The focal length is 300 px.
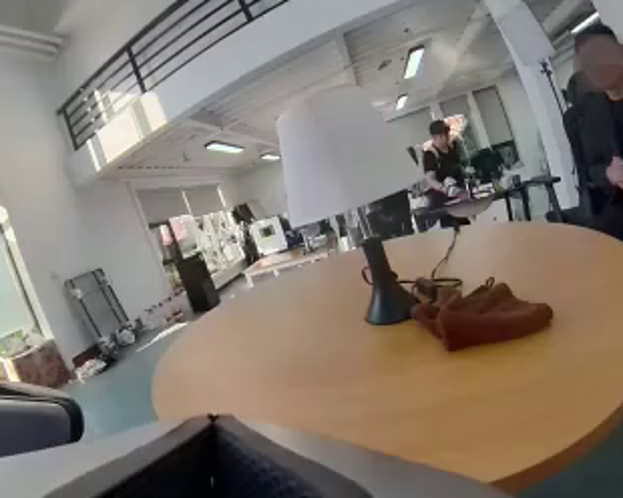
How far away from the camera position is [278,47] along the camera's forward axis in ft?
8.365

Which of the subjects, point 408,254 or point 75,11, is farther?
point 75,11

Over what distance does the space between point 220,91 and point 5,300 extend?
334.6 cm

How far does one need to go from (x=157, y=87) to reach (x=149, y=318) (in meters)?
3.119

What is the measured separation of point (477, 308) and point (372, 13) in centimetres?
291.5

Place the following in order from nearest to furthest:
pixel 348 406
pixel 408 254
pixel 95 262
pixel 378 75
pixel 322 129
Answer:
pixel 348 406 → pixel 322 129 → pixel 408 254 → pixel 95 262 → pixel 378 75

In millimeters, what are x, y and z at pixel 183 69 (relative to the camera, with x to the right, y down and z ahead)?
(-1209, -1909, 2721)

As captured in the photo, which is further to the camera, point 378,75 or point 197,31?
point 378,75

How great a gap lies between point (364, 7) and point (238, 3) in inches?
50.21

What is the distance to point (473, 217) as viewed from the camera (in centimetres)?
280.2

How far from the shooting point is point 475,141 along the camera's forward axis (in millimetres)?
6392

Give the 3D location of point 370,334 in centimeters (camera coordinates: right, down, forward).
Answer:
(9.6, 13.1, 47.8)

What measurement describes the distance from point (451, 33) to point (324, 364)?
15.147 ft

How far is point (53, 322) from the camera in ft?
8.315

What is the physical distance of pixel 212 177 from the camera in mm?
6190

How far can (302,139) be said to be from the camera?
40.5 centimetres

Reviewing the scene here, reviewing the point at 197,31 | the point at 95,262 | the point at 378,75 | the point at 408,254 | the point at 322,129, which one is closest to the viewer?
the point at 322,129

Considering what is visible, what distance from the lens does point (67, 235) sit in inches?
117.97

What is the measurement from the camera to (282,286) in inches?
37.97

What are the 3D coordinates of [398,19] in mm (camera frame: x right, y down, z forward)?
(1042, -2381, 2899)

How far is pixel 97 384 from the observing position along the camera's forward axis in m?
2.158

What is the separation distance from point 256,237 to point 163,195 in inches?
102.48

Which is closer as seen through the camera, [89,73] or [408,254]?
[408,254]
